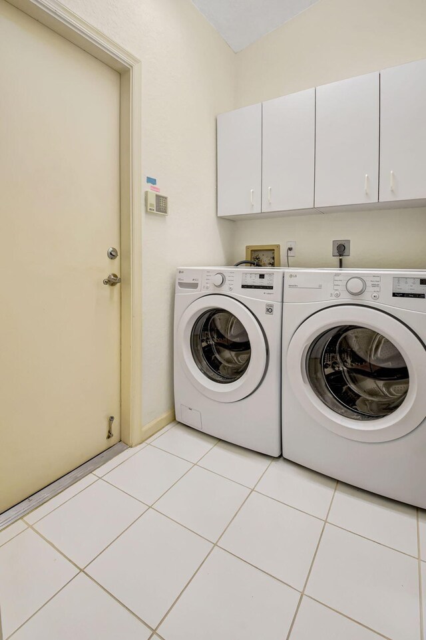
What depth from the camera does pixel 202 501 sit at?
1.38 metres

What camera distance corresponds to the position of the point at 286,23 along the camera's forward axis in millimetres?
2152

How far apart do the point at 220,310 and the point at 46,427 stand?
102 centimetres

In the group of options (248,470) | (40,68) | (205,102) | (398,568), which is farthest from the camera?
(205,102)

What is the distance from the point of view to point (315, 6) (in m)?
2.04

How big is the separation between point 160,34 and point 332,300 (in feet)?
5.50

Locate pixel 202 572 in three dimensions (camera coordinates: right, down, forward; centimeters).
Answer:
(-3, 85, 107)

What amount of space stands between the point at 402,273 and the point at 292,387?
2.20 ft

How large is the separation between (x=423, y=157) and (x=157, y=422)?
6.58 feet

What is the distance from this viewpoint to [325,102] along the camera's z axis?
1.79 m

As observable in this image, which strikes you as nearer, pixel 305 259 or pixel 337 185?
pixel 337 185

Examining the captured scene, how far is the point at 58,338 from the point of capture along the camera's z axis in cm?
145

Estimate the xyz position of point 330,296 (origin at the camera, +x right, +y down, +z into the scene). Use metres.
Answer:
(0.51, -0.10, 1.39)

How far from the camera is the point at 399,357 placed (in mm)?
1331

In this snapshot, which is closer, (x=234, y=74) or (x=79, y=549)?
(x=79, y=549)

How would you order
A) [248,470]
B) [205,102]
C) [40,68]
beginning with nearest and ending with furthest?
[40,68] < [248,470] < [205,102]

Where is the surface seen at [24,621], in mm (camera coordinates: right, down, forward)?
(-538, 863, 913)

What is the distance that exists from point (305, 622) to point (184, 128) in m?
2.30

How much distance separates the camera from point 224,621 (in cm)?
93

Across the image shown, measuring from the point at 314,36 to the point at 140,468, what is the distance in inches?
111

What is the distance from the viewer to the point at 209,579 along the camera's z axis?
3.43ft

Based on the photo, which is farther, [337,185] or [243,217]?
[243,217]

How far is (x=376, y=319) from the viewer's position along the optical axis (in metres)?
1.26
